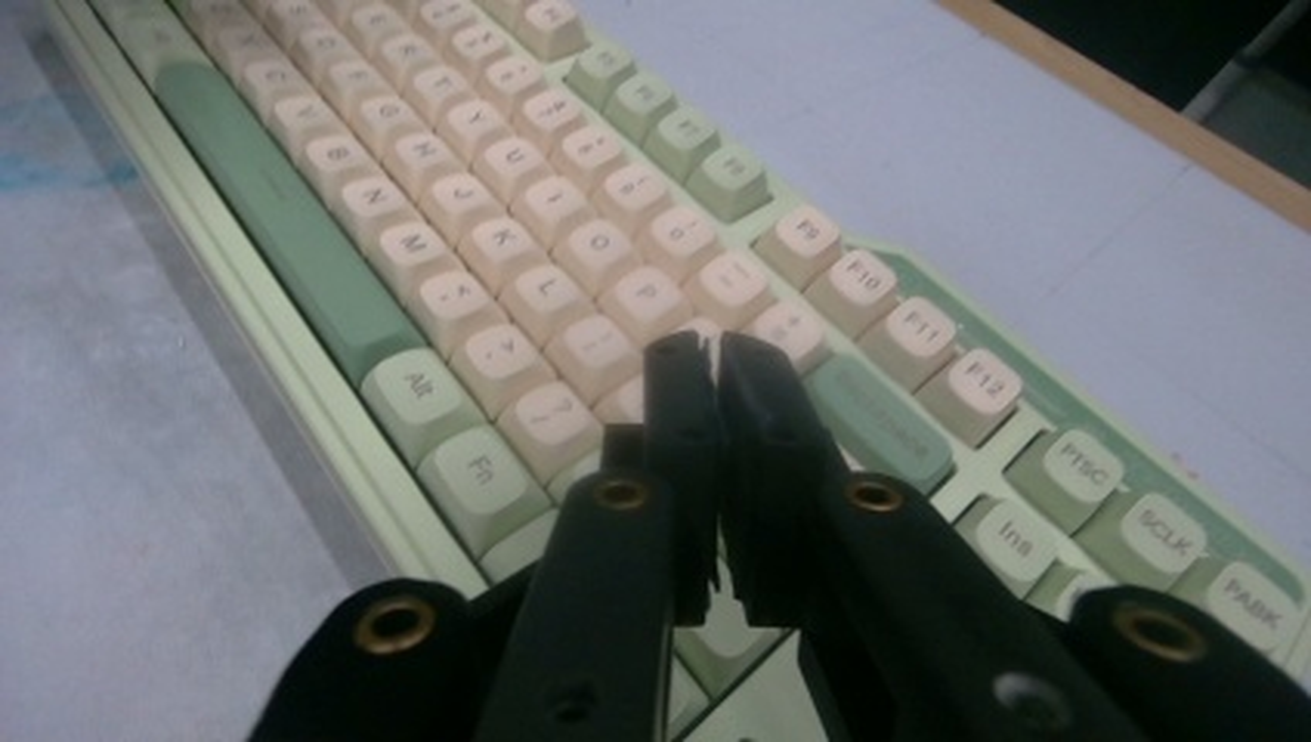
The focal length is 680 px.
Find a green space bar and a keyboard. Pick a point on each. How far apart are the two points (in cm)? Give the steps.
Green space bar: at (363, 326), depth ≈ 14.5 cm
Keyboard: at (465, 208), depth ≈ 16.8 cm
Gap across the image ≈ 3.5 cm
Depth gap = 16.8 - 14.5 = 2.3 cm
Straight-line distance = √(gap across the image² + depth gap²) = √(3.5² + 2.3²) = 4.2 cm
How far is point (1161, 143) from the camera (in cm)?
32.4
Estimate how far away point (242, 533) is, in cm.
14.2
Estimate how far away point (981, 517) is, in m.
0.139
